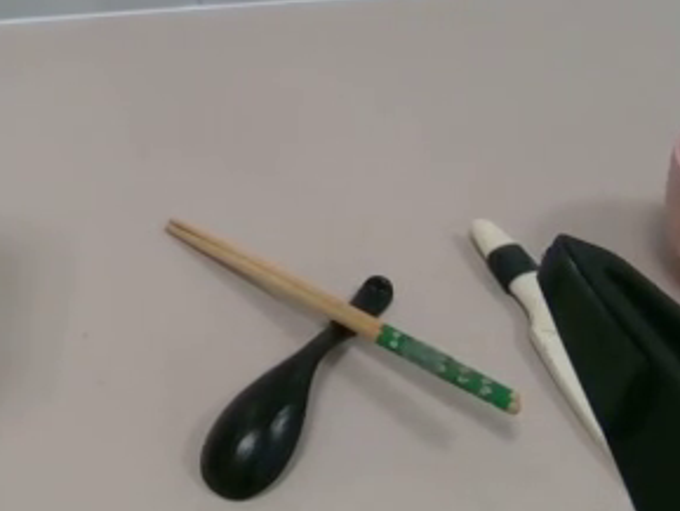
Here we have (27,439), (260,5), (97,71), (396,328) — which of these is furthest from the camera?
(260,5)

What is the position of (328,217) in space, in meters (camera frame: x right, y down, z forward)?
(-0.010, -0.023, 0.515)

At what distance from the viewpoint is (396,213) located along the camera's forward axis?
20.76 inches

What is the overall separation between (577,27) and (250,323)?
53.8 cm

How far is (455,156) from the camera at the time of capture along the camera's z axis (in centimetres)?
59.3

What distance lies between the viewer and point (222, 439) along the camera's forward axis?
1.112 ft

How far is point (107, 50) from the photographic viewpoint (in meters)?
0.696

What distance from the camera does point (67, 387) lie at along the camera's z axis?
0.376m

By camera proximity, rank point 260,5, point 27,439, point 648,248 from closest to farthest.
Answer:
point 27,439 → point 648,248 → point 260,5

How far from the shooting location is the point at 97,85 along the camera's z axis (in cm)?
63.9

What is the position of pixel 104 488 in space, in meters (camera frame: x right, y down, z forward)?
(-0.106, 0.105, 0.331)

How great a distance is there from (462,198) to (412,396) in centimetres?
18.9

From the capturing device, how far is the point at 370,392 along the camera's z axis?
39.7 centimetres

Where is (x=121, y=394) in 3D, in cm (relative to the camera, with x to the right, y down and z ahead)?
(-11.0, 7.0, 37.6)

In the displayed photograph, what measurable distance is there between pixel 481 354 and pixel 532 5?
532 millimetres

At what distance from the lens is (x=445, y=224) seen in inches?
20.55

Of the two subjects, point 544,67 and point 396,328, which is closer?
point 396,328

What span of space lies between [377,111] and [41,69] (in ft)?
0.954

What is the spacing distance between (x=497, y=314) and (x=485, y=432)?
0.089 metres

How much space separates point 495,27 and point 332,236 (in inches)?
15.33

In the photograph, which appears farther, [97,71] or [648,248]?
[97,71]

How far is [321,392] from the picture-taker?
0.392 metres

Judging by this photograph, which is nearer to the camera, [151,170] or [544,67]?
[151,170]
